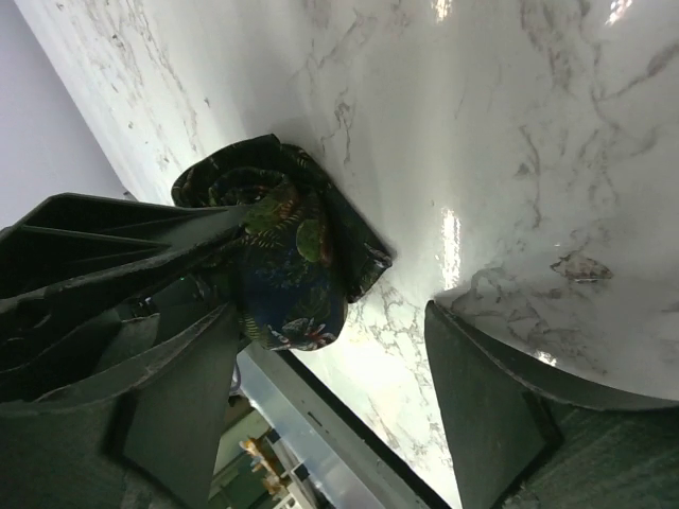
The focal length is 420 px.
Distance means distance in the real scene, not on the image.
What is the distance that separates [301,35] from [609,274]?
4.14 inches

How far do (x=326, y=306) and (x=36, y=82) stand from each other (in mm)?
702

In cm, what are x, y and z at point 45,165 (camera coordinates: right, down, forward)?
(-48.0, -14.7, 67.3)

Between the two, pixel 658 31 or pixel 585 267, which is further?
pixel 585 267

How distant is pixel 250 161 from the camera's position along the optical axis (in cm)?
17.5

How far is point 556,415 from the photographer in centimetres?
6.3

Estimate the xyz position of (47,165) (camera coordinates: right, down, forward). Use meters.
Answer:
(-0.478, -0.147, 0.676)

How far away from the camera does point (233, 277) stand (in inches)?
5.67

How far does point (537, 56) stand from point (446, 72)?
0.070 feet

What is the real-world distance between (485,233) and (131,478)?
95mm

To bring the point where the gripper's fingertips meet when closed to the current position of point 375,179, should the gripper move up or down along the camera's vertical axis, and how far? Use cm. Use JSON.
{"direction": "up", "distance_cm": 4.5}

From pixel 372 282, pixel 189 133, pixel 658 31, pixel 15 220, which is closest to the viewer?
pixel 658 31

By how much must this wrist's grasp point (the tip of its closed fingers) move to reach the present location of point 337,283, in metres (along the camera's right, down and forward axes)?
(0.002, -0.009, 0.017)

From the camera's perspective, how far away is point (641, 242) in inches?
3.10

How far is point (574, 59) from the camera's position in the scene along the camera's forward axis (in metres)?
0.071

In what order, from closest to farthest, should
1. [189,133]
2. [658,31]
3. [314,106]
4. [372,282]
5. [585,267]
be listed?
[658,31]
[585,267]
[314,106]
[372,282]
[189,133]

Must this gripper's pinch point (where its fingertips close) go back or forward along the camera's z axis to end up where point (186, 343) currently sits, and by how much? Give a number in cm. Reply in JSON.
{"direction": "back", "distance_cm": 4.3}

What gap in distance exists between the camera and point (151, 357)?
0.316 ft

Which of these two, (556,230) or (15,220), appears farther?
(15,220)

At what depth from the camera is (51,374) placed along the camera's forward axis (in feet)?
0.392

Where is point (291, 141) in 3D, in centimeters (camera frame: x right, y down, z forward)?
(-1.8, -4.5, 16.5)

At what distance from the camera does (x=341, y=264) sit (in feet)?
0.554

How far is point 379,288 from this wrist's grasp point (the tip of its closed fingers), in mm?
33

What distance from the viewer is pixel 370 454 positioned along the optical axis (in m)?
0.346

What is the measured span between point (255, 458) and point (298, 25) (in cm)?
547.7

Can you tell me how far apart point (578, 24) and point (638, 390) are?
0.083 m

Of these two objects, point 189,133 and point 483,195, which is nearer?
point 483,195
